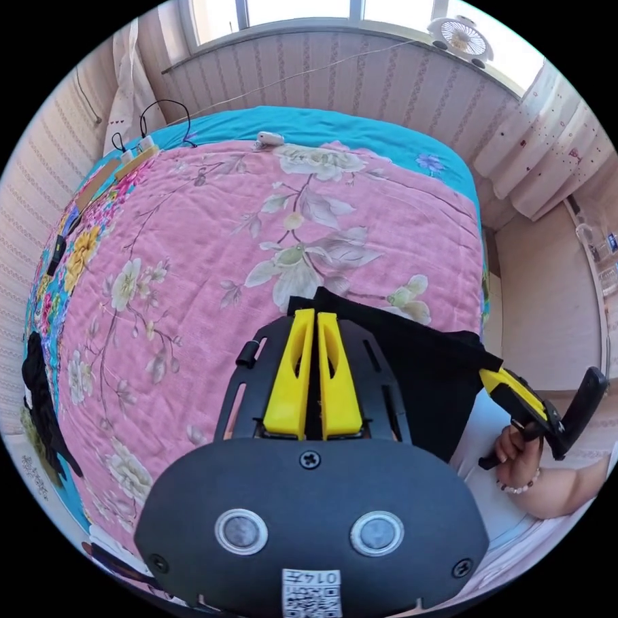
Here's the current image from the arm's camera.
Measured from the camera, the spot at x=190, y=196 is 33.8 cm away.
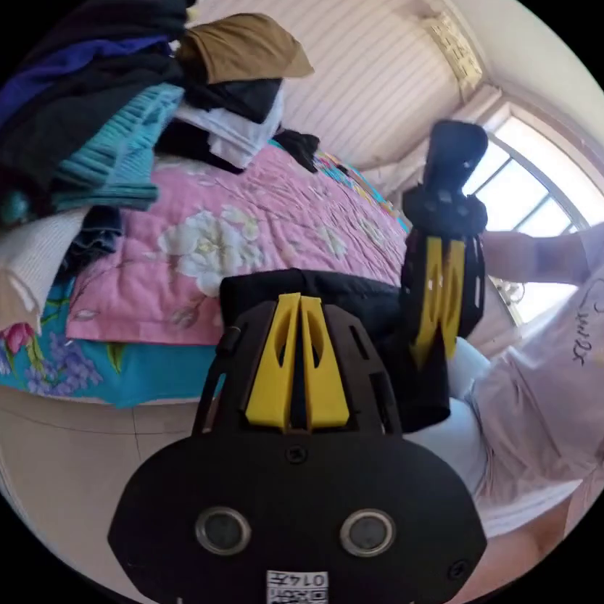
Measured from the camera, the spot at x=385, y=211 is 152.7 cm away.
